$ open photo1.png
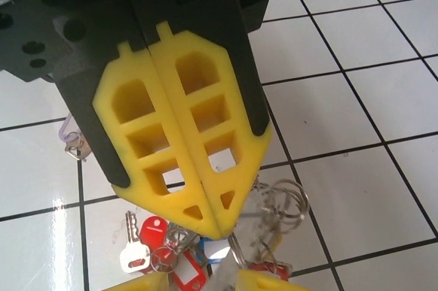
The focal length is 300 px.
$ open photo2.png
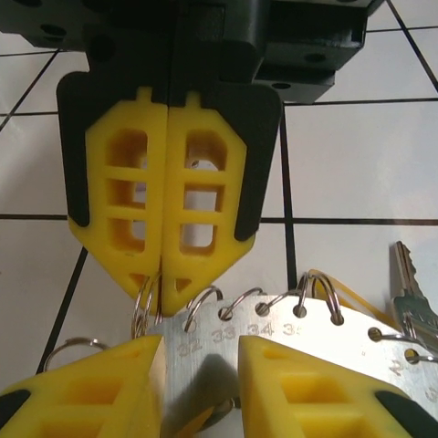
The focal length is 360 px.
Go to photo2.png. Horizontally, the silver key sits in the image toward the right.
